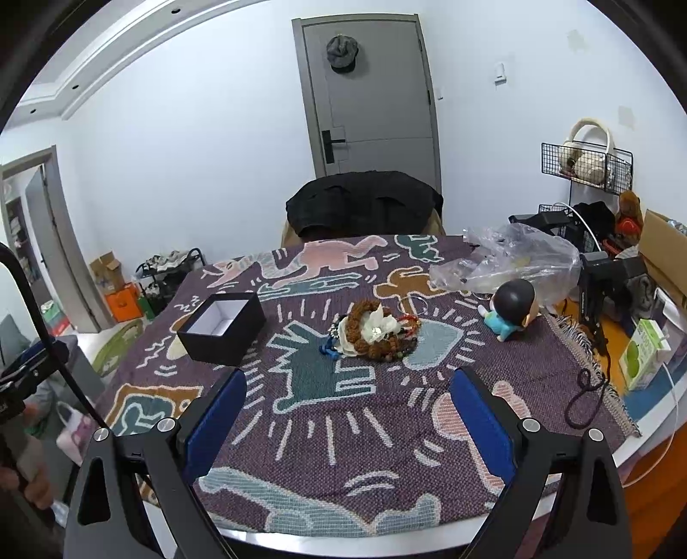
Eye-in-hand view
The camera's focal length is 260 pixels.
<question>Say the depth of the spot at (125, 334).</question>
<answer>The camera is 1.803 m from the spot at (125, 334).</answer>
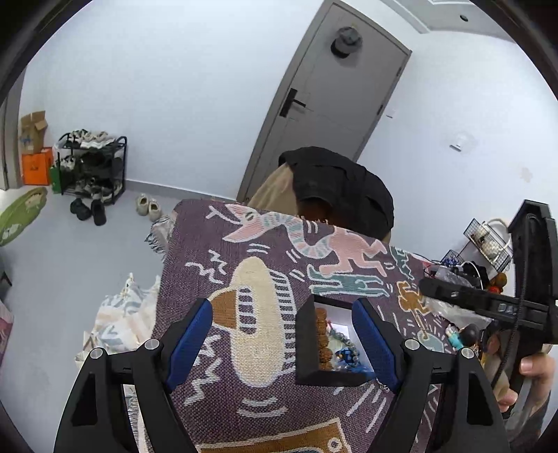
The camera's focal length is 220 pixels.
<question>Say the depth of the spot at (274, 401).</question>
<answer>The camera is 0.204 m from the spot at (274, 401).</answer>
